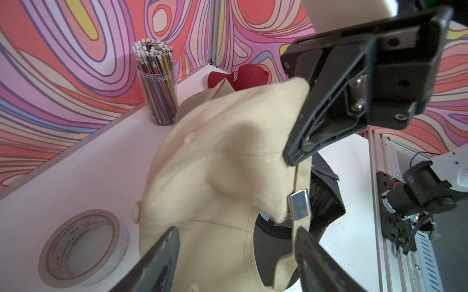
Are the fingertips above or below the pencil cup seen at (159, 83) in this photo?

below

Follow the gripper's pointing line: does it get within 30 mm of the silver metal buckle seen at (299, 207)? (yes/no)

no

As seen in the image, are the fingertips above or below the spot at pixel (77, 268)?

above

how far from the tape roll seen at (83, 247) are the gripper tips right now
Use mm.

340 mm

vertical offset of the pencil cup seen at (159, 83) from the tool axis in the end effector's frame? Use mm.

33 mm up

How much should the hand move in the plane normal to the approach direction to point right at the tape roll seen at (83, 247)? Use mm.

260 mm left and 189 mm down

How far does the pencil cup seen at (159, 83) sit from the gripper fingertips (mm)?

382 mm

